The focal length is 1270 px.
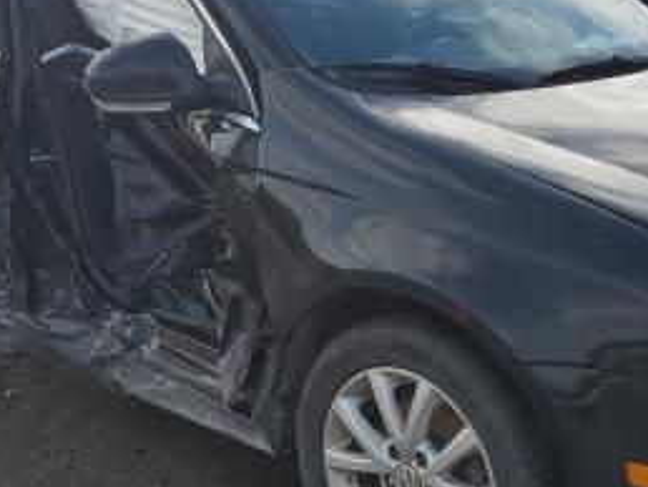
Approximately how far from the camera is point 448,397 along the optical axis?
2.58 m

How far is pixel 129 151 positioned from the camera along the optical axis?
11.4 feet

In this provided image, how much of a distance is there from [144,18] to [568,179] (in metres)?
1.44

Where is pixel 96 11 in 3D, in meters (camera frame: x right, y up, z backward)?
(-0.63, 0.65, -3.63)

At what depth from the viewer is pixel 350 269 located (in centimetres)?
270

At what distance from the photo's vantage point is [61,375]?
4.41 meters

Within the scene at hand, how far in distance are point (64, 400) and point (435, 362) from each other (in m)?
1.97

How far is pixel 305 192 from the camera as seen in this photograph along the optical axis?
2830 millimetres

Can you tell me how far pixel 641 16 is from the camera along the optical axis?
3893 millimetres

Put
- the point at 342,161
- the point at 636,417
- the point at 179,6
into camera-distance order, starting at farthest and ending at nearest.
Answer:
the point at 179,6 → the point at 342,161 → the point at 636,417

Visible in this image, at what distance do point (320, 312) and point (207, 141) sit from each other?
1.80ft

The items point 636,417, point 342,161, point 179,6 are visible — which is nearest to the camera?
point 636,417

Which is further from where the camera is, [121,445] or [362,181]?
[121,445]

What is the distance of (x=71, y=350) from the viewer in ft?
11.9

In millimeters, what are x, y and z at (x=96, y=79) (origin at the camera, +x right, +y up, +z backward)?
(-523, 380, -3002)

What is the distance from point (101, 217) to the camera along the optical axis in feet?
12.0

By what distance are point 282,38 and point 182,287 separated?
746 mm

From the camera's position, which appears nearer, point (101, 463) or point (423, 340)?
point (423, 340)

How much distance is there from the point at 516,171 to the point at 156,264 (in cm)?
124

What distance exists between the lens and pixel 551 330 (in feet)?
7.81

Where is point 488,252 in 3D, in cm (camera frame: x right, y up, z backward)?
(32, -2, -247)

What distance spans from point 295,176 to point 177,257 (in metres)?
0.62

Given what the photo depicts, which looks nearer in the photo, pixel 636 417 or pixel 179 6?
pixel 636 417
